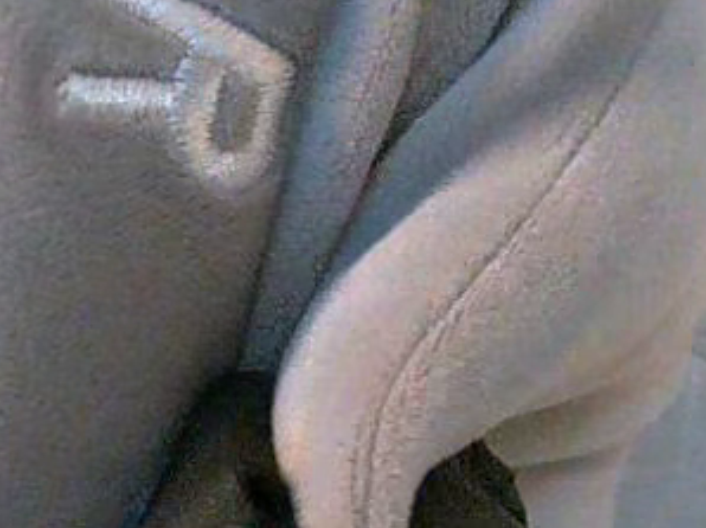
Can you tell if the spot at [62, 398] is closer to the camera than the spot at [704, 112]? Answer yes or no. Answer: Yes.
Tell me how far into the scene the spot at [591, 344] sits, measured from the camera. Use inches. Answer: Roughly 3.4 inches from the viewpoint.
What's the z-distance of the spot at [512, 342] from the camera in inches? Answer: It's 3.1 inches away.
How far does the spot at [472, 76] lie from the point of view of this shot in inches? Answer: The depth is 3.5 inches.
